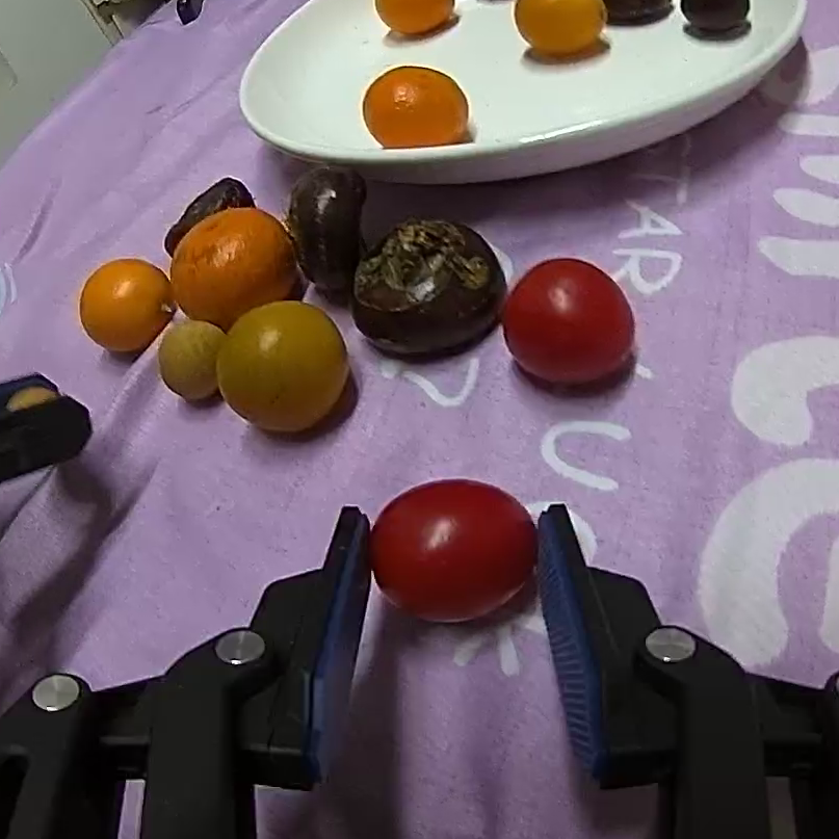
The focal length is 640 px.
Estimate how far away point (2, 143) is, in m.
1.103
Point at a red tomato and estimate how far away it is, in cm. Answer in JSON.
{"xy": [452, 550], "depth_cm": 11.3}
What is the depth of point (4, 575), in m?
0.170
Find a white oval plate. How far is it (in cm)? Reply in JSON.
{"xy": [654, 81], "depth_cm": 22.5}
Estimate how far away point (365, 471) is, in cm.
16.7
